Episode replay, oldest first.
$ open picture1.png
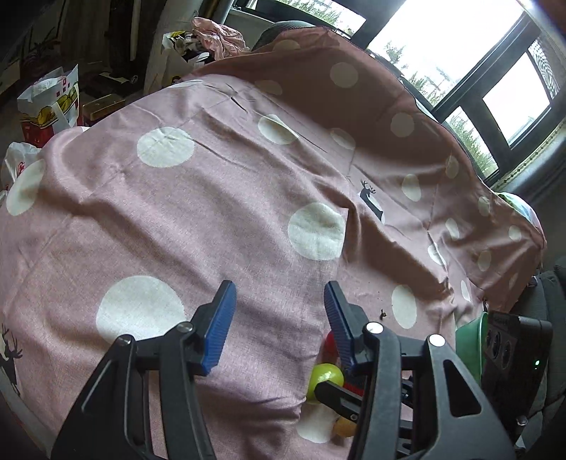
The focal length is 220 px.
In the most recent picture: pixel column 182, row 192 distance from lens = 19.0 cm
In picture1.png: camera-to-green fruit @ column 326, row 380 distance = 12.4 cm
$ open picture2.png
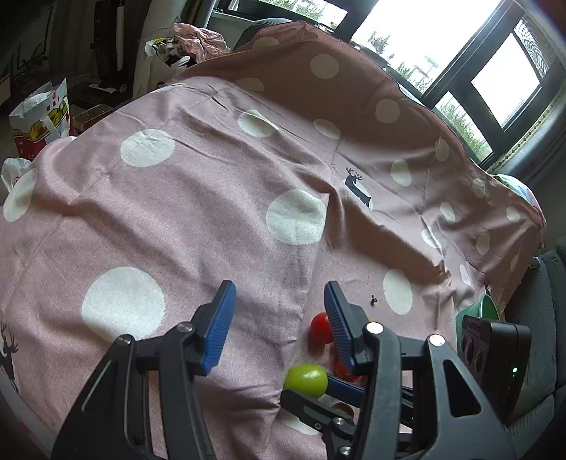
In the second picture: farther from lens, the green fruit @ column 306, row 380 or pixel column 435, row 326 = Pixel column 435, row 326
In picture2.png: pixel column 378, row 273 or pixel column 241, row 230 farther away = Pixel column 378, row 273
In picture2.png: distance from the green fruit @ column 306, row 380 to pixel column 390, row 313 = 16.2 cm
